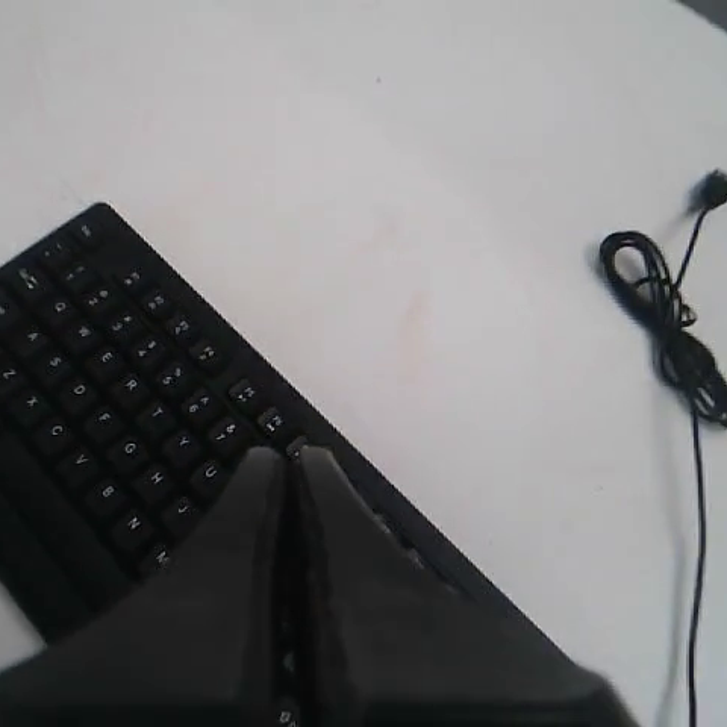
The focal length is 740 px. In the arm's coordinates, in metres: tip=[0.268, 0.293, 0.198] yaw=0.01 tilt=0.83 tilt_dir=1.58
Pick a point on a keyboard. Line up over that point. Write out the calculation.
Keyboard: pixel (79, 402)
Where the gripper would land: (264, 652)
Gap right in the picture ≈ -0.086 m
Gap up in the picture ≈ 0.103 m
Picture right, in the arm's axes = (cos(yaw), sin(yaw)) = (cos(0.01), sin(0.01)) = (1.000, 0.010)
Picture up, in the arm's axes = (-sin(yaw), cos(yaw)) = (-0.010, 1.000)
Move = gap right · picture right + gap up · picture up = -0.086 · (1.000, 0.010) + 0.103 · (-0.010, 1.000) = (-0.087, 0.102) m
Goal = tip + move = (0.268, 0.293) + (-0.087, 0.102) = (0.181, 0.395) m
Length of the move = √((-0.087)² + 0.102²) = 0.134 m
Already lined up (within 0.02 m)? 0.134 ≥ 0.02, so no
